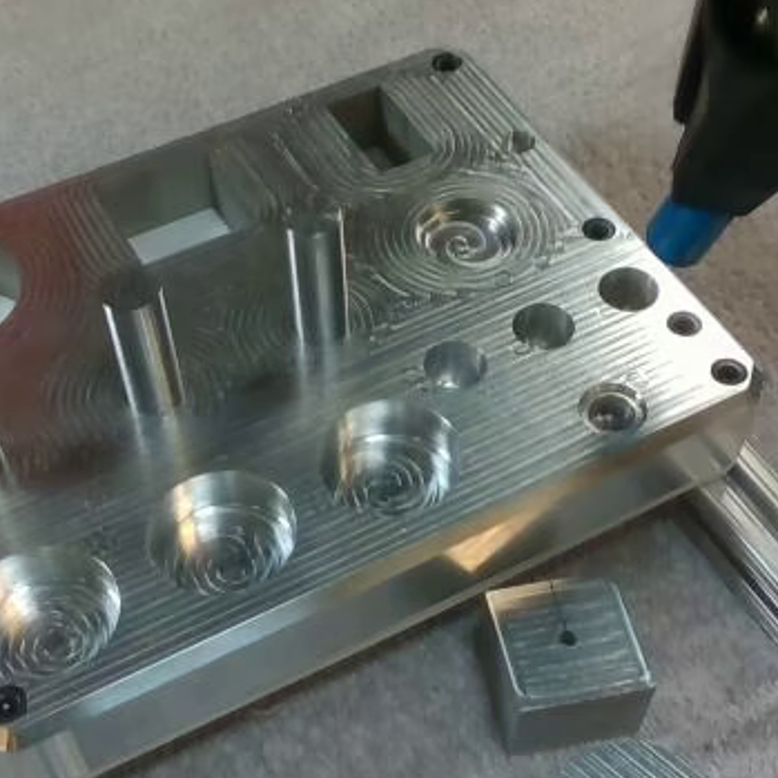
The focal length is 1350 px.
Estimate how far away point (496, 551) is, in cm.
38.8
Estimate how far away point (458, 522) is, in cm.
37.2
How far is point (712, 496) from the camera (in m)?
0.417
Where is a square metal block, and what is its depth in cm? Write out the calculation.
Location: (571, 681)
Edge pixels: (552, 580), (580, 740)
Span in the image = sqrt((580 - 552)^2 + (740 - 580)^2) = 162 px
True span ≈ 4.6 cm
Distance from the camera = focal length * true span / span in the image = 1350 * 4.6 / 162 = 38.3 cm
